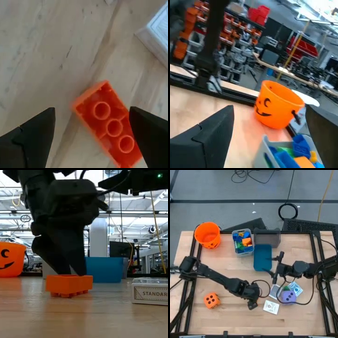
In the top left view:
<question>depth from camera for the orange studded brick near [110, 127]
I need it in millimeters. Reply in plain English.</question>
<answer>Somewhere near 111 millimeters.</answer>
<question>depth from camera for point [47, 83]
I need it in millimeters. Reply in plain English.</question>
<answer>Somewhere near 119 millimeters.</answer>
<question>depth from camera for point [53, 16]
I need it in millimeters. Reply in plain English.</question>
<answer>Somewhere near 120 millimeters.</answer>
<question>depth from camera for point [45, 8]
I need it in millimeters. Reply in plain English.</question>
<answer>Somewhere near 118 millimeters.</answer>
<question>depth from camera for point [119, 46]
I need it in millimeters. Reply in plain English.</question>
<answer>Somewhere near 133 millimeters.</answer>
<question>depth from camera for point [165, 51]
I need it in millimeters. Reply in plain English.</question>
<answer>Somewhere near 133 millimeters.</answer>
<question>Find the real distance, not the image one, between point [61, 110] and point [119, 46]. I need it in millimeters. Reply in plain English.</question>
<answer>It comes to 74 millimeters.</answer>
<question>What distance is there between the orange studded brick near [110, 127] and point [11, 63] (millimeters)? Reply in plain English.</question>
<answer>About 89 millimeters apart.</answer>
